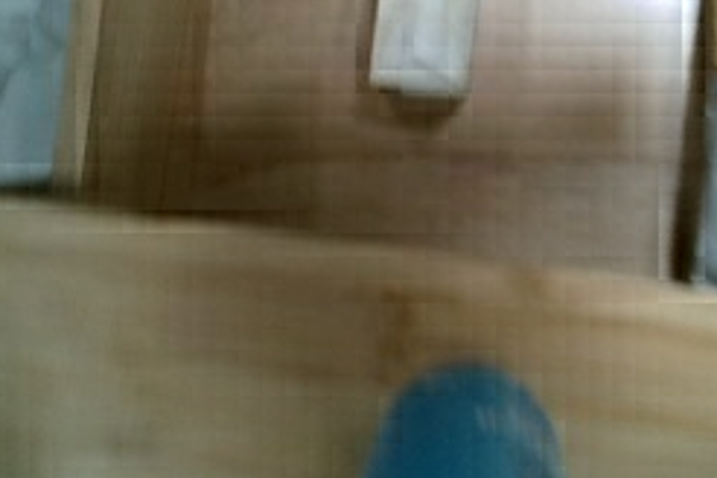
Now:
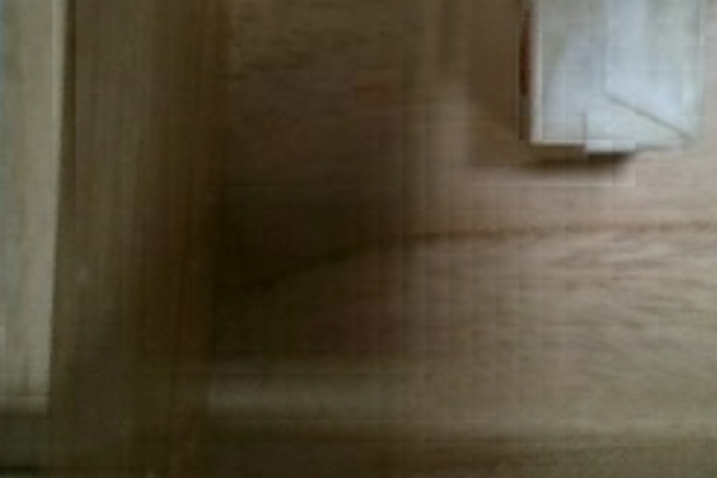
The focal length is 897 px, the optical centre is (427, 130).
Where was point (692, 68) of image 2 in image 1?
[469, 45]
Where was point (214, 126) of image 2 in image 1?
[193, 74]
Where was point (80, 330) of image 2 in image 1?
[100, 153]
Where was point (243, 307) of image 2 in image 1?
[207, 192]
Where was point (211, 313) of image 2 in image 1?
[186, 192]
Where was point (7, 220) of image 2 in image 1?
[68, 87]
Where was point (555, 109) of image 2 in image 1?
[388, 66]
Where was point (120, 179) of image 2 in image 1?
[128, 81]
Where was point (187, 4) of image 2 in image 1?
out of view
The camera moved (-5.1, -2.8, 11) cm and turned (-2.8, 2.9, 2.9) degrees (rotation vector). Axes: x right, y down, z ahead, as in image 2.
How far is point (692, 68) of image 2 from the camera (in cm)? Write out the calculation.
Same point in image 1: (469, 45)
Lens distortion: small
With the camera's turn undone = (469, 45) rotated by (2.8, -2.9, -2.9) degrees = (418, 0)
Shift in x = 418 - 692 = -274 px
Pixels from centre = 418 - 427 = -9 px
Depth = (focal length * move right - pixels from centre * move ahead) / shift = (897 * (-5.1) - (-9) * 11) / (-274) = (-4574.7 - (-99)) / (-274) = -4475.7 / (-274) = 16.3 cm
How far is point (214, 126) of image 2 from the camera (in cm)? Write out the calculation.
Same point in image 1: (193, 74)
Lens distortion: small
With the camera's turn undone = (193, 74) rotated by (2.8, -2.9, -2.9) degrees = (139, 42)
Shift in y = 42 - 126 = -84 px
Pixels from centre = 42 - 130 = -88 px
Depth = (focal length * move down - pixels from centre * move ahead) / shift = (897 * (-2.8) - (-88) * 11) / (-84) = (-2511.6 - (-968)) / (-84) = -1543.6 / (-84) = 18.4 cm
